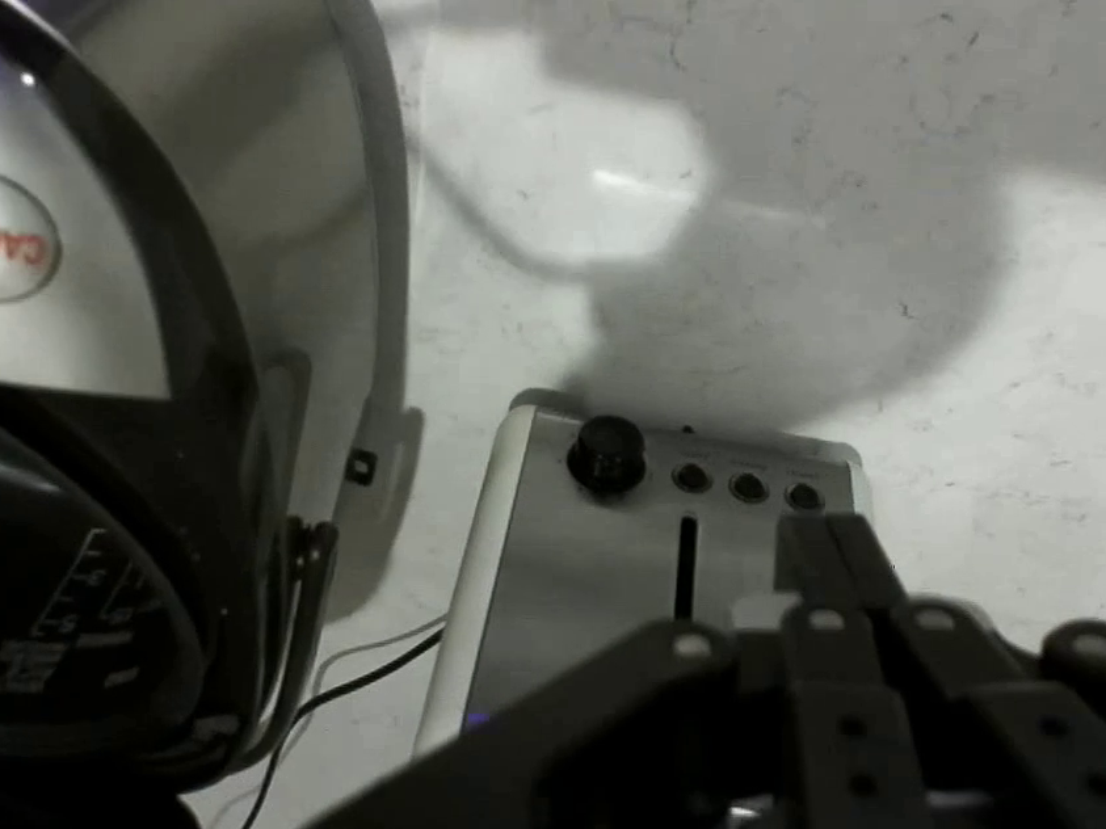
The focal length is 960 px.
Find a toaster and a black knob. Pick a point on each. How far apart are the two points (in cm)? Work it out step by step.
Toaster: pixel (584, 576), depth ≈ 32.9 cm
Black knob: pixel (605, 455), depth ≈ 34.7 cm
Offset across the image ≈ 4.2 cm
Depth offset = 34.7 − 32.9 = 1.8 cm
Straight-line distance = √(offset across the image² + depth offset²) = √(4.2² + 1.8²) = 4.6 cm
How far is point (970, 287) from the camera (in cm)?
35.4
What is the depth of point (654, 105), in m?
0.313
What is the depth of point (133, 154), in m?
0.174
